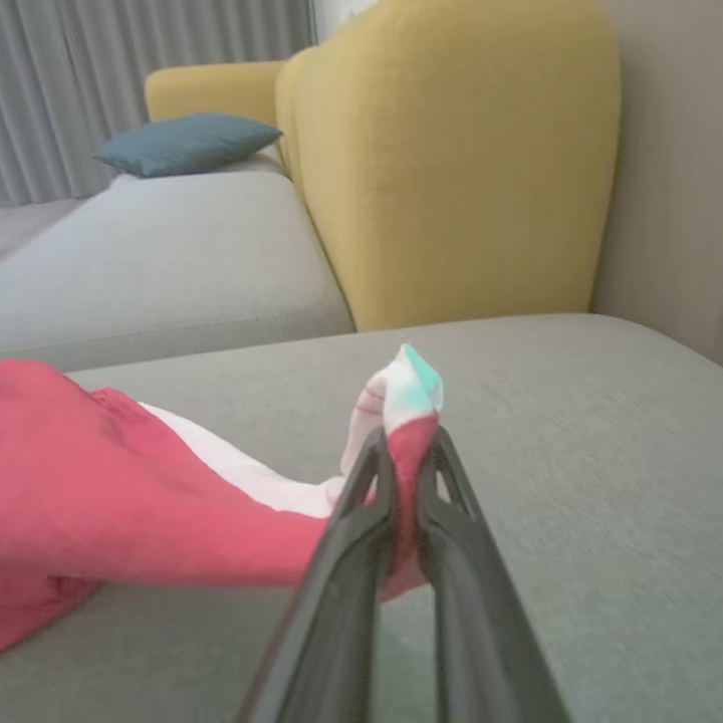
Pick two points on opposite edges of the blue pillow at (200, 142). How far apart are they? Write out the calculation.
Real size ≈ 56.7 cm
Edges: (102, 161), (274, 128)
Apparent size = sqrt((274 - 102)^2 + (161 - 128)^2) = 175 px
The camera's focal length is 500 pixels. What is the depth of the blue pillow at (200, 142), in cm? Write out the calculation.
Depth = focal length * real size / apparent size = 500 * 56.7 / 175 = 162.0 cm
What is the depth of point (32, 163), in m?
3.028
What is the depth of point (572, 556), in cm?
24.6
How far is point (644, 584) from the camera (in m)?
0.233
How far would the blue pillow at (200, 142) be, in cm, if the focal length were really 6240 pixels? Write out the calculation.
Depth = focal length * real size / apparent size = 6240 * 56.7 / 175 = 2021.8 cm
